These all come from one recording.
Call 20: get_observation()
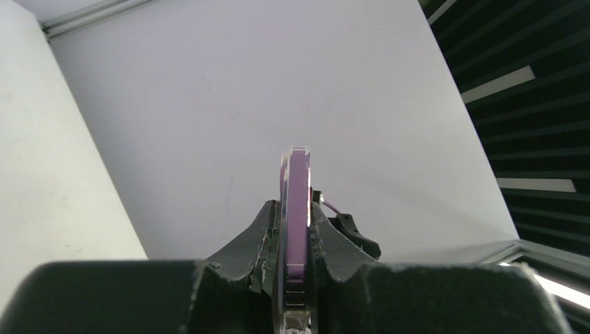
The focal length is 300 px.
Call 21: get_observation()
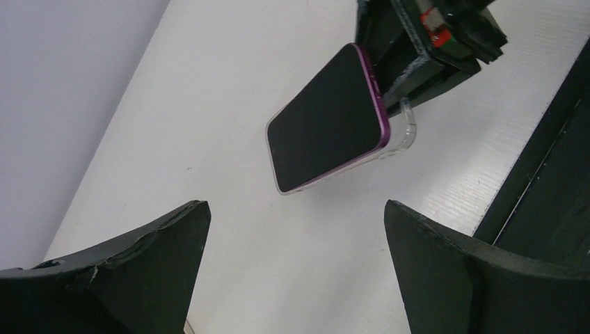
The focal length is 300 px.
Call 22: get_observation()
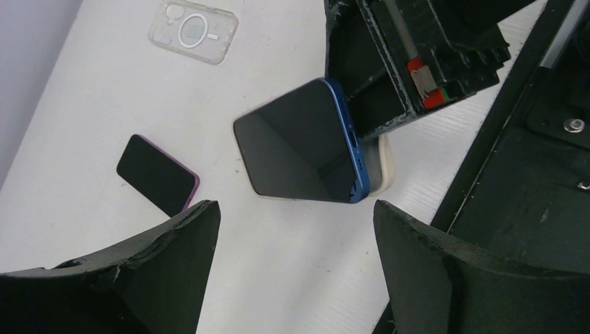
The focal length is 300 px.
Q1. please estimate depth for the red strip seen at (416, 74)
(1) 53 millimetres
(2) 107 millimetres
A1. (2)

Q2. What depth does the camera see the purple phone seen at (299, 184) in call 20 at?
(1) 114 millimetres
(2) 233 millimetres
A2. (1)

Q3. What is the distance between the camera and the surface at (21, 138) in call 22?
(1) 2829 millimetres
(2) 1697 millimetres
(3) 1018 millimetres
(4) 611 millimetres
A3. (4)

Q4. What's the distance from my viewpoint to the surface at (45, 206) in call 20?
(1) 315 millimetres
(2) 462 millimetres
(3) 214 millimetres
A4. (2)

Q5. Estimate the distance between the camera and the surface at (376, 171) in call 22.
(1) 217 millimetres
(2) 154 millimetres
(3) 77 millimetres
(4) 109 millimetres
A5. (2)

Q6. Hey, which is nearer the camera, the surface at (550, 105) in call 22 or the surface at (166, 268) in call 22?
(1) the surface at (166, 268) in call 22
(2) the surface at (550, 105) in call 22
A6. (1)

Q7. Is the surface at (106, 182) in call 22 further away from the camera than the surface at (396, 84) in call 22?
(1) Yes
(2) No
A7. (1)

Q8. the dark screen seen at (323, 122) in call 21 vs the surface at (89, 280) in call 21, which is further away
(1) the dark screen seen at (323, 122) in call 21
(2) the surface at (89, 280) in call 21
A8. (1)

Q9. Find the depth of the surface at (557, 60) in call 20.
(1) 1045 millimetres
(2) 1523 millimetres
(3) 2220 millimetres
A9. (2)

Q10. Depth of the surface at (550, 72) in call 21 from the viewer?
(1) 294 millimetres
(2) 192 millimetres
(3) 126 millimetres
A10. (1)

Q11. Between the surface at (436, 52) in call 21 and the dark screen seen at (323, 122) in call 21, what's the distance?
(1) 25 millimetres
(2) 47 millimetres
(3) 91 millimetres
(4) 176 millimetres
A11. (3)

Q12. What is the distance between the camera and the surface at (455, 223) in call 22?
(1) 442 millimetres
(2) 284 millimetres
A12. (2)

